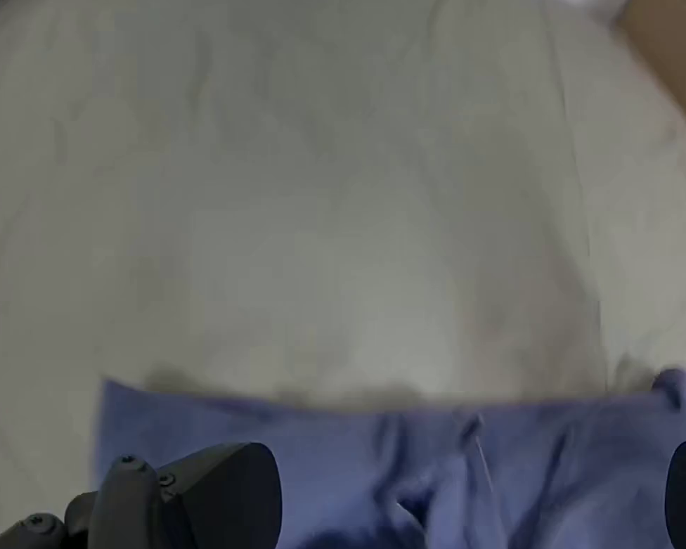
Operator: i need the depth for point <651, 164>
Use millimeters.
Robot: 404 millimeters
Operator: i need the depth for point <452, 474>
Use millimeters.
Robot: 183 millimeters
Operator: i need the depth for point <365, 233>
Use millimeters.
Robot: 290 millimeters
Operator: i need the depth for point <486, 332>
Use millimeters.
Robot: 260 millimeters
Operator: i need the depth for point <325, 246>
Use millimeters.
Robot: 281 millimeters
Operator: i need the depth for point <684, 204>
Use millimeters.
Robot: 374 millimeters
